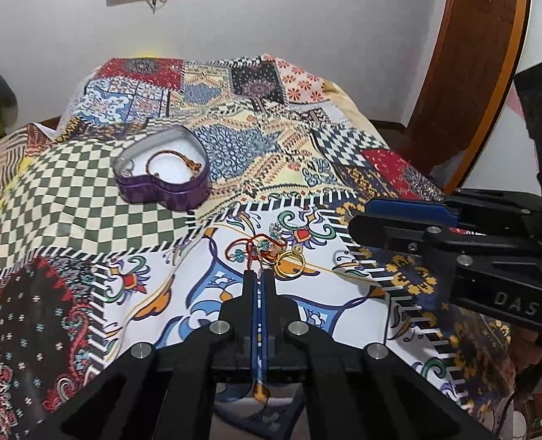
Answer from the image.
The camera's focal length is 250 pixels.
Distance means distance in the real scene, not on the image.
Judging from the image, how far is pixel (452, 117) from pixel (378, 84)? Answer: 63.8 centimetres
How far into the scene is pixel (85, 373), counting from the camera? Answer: 10.4 centimetres
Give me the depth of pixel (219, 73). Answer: 64.5 centimetres
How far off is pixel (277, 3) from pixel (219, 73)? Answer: 89.1 centimetres
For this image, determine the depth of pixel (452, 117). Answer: 140.4 centimetres
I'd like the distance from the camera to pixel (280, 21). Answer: 112.4 centimetres
